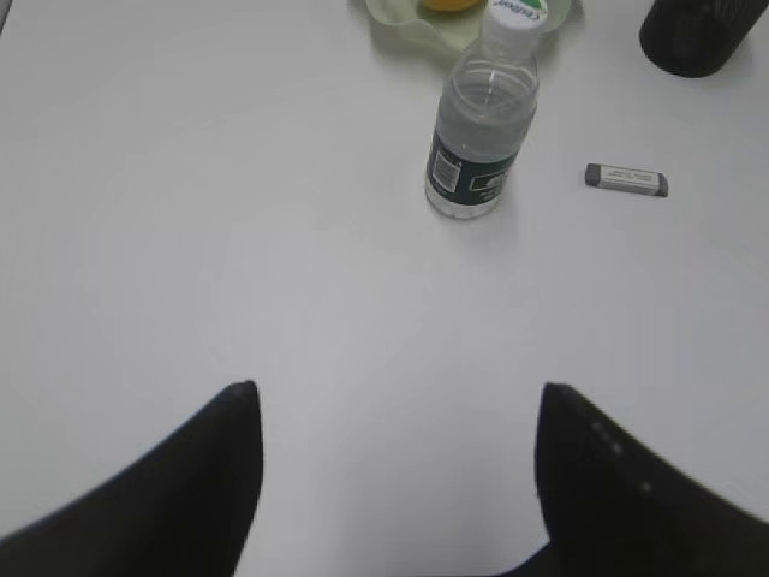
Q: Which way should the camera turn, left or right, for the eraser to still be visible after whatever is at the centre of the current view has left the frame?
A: Right.
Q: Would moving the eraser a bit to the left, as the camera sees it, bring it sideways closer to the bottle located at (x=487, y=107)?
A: Yes.
